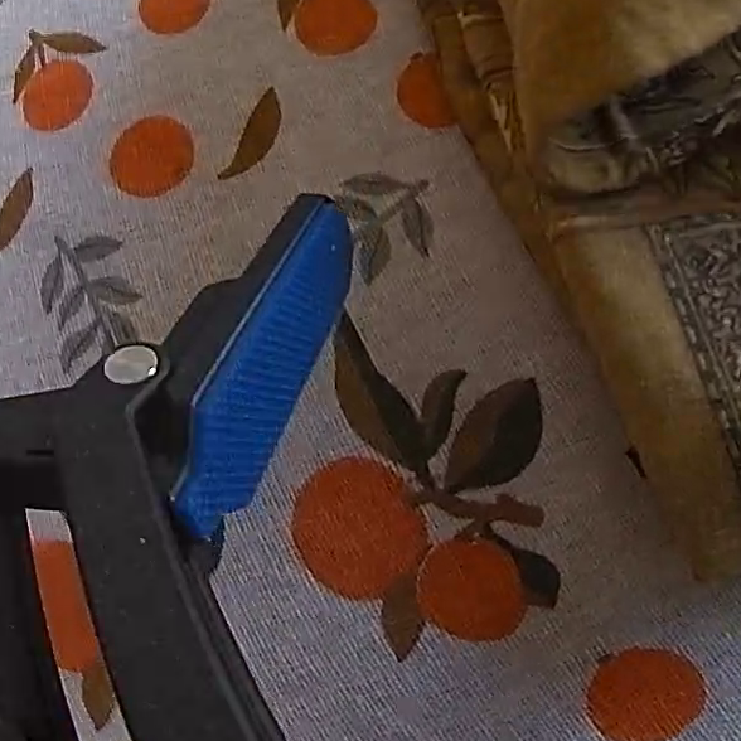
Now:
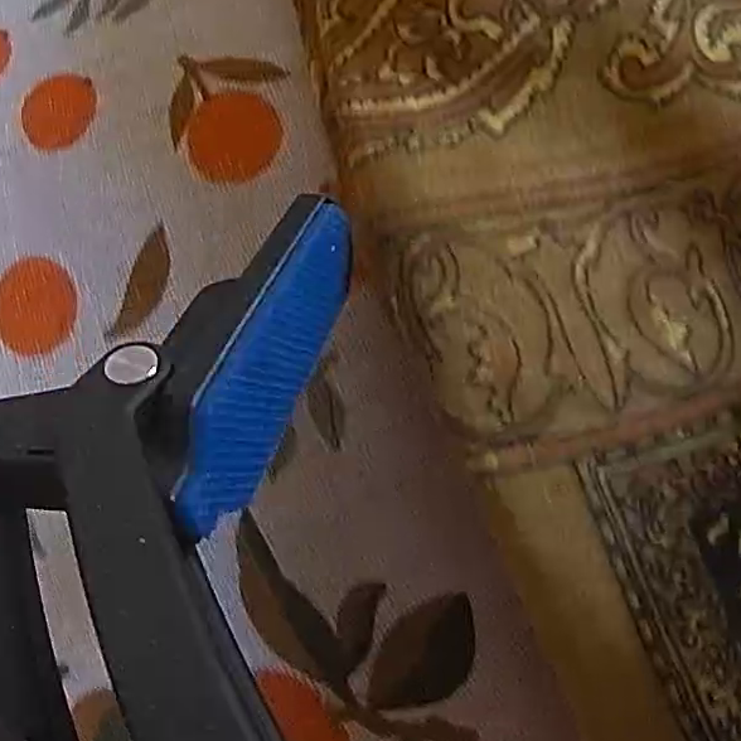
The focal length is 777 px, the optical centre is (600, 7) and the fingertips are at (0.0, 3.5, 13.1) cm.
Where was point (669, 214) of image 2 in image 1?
[715, 84]
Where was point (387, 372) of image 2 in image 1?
[470, 194]
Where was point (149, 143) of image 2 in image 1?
[259, 26]
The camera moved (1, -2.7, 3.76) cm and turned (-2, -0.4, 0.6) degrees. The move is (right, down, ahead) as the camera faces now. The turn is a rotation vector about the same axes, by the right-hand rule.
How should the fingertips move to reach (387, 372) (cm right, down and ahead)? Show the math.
Match in image 1: (470, 194)
Lens distortion: too large to triangulate
Depth by eye ≈ 11.2 cm
Right of the camera ≈ -3.4 cm
Down from the camera ≈ 5.9 cm
Offset = (right, down, depth) - fingertips = (-3.4, 5.9, 11.2) - (0.0, 3.5, 13.1) = (-3.4, 2.4, -1.9) cm
If I closed now, would that point be between the fingertips? no
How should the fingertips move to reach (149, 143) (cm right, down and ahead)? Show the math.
Match in image 1: (259, 26)
Lens distortion: too large to triangulate
Depth by eye ≈ 13.0 cm
Right of the camera ≈ -8.7 cm
Down from the camera ≈ 2.6 cm
Offset = (right, down, depth) - fingertips = (-8.7, 2.6, 13.0) - (0.0, 3.5, 13.1) = (-8.7, -0.9, -0.1) cm
If I closed now, would that point be between the fingertips? no
